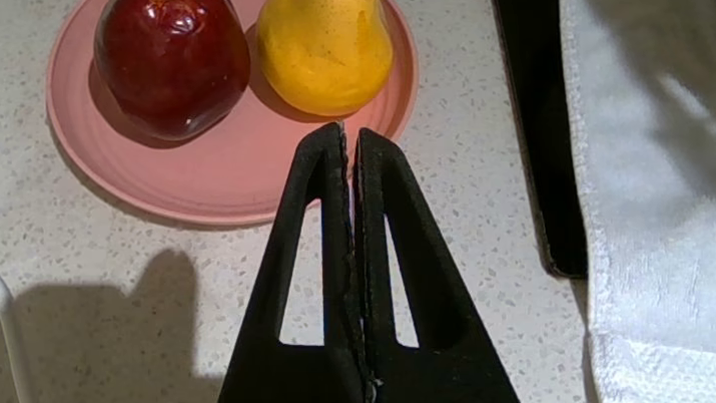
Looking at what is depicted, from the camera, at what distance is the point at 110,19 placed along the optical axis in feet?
0.913

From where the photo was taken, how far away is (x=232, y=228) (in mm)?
327

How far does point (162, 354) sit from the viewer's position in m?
0.292

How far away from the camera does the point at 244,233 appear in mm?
326

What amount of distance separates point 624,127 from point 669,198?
47 mm

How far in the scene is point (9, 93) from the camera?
35.0 centimetres

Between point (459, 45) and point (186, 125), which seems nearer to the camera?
point (186, 125)

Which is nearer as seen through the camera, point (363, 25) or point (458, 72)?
point (363, 25)

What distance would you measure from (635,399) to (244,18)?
0.289m

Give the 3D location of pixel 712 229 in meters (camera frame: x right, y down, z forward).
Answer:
(0.176, 0.013, 0.347)

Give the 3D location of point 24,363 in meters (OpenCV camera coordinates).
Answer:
(-0.153, 0.075, 0.281)

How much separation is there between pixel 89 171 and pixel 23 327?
81 millimetres

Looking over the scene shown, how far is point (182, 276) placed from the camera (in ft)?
1.023

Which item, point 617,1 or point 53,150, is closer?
point 53,150

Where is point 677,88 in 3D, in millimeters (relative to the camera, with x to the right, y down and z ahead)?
(182, -66, 394)

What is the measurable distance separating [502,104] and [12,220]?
27.8 cm

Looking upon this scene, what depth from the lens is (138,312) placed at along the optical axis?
30.0cm

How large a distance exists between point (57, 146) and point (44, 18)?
0.099 meters

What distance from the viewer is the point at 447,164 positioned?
14.23 inches

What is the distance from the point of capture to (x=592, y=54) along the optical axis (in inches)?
15.82

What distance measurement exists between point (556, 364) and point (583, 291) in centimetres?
4.2
